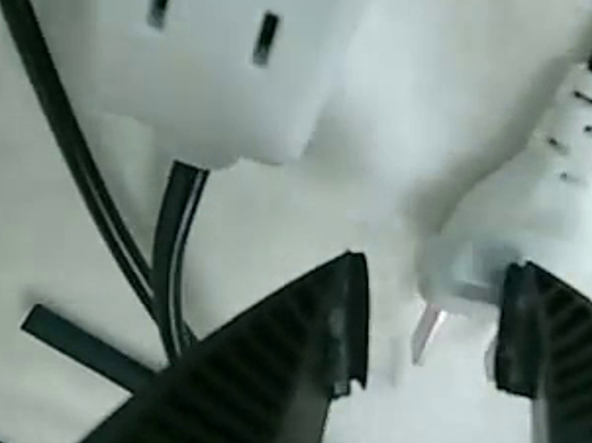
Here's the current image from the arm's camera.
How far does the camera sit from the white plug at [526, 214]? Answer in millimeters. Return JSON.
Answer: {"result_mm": 123}
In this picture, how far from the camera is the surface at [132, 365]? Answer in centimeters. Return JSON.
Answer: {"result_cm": 15.7}
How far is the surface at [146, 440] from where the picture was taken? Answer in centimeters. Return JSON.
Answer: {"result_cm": 9.8}
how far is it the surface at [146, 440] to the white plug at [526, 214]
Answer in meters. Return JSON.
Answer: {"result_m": 0.059}
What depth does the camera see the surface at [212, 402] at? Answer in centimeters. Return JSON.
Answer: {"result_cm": 10.4}
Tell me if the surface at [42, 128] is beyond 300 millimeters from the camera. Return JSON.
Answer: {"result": false}
